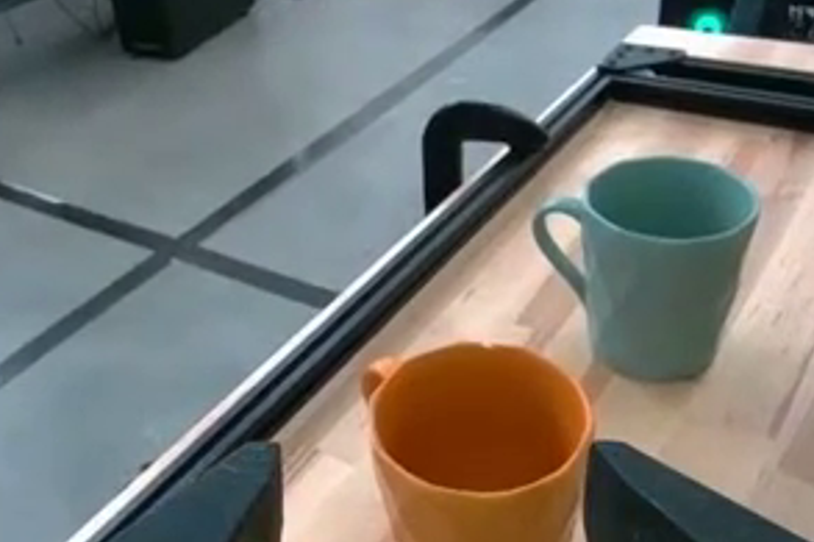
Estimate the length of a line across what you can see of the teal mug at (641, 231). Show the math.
True span ≈ 11.7 cm
Endpoints: (603, 363), (663, 160)
Span in pixels = √((663 − 603)² + (363 − 160)²) = 212 px
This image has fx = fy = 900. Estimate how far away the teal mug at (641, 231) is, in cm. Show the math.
Depth = focal length × true span / span in pixels = 900 × 11.7 / 212 = 49.7 cm
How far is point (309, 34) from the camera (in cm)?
361.8
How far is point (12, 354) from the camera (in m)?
2.081
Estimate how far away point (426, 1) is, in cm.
382.4
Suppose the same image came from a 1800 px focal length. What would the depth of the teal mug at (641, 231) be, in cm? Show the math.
Depth = focal length × true span / span in pixels = 1800 × 11.7 / 212 = 99.3 cm
